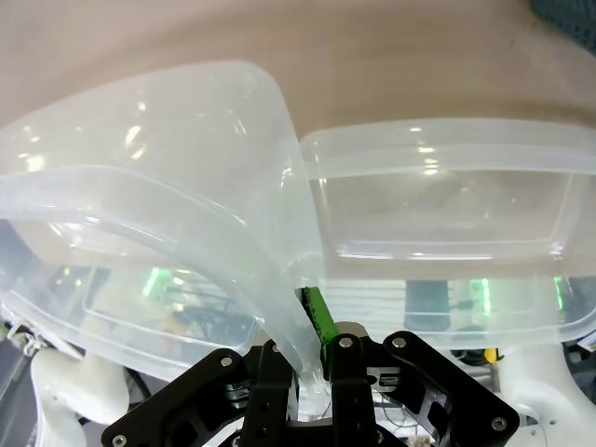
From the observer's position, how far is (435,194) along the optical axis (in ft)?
0.984

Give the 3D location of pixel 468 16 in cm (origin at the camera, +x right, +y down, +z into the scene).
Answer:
(12.2, -15.3, 18.5)

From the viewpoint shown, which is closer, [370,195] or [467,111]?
[467,111]

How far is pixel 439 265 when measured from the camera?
363 millimetres

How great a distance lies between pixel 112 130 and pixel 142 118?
50mm

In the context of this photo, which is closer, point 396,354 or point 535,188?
point 396,354

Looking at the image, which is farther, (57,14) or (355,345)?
(57,14)

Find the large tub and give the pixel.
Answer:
[141, 158]

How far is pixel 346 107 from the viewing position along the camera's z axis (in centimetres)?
26.3

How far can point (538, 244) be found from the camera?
30.7 cm

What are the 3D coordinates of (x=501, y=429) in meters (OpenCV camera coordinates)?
(0.059, 0.058, 0.073)

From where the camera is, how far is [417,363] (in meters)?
0.105

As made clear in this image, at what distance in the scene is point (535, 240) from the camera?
305mm

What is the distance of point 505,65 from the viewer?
0.202m

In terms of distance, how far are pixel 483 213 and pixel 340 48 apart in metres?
0.207

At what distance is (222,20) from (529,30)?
0.781ft

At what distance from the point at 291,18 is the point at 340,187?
16.2 cm

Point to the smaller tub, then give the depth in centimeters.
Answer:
(438, 140), 26.2 centimeters

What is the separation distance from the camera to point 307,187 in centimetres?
32.1
